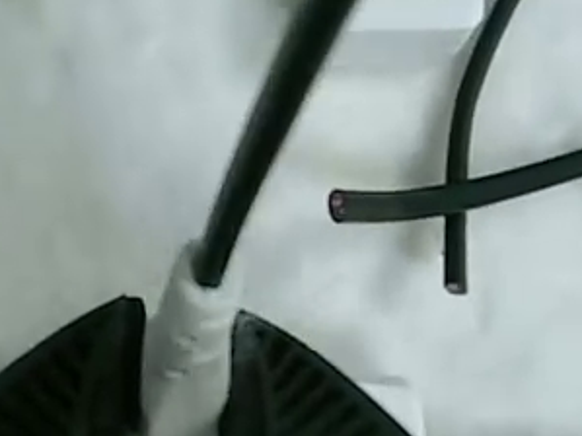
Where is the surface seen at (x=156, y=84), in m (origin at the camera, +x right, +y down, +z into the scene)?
(-0.025, -0.025, 0.163)

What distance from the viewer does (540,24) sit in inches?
6.90

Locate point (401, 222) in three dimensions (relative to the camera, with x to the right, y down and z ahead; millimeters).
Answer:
(20, 1, 166)

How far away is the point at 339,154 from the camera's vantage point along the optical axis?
0.546ft

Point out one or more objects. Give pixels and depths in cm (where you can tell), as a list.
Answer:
- two-prong plug [176, 413]: 12.7 cm
- outlet socket [400, 413]

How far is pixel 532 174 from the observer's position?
16.2 centimetres

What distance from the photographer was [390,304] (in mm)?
164

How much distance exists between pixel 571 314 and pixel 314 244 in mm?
48

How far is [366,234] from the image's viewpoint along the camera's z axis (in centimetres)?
16.5

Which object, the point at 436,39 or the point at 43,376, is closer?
the point at 43,376

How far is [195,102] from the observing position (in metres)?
0.164

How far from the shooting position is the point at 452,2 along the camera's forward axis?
0.160 meters

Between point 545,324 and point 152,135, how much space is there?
3.13 inches

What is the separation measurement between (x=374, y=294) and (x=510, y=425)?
0.033m

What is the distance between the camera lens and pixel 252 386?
0.122 meters

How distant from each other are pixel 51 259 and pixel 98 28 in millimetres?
45

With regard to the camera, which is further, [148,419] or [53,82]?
[53,82]
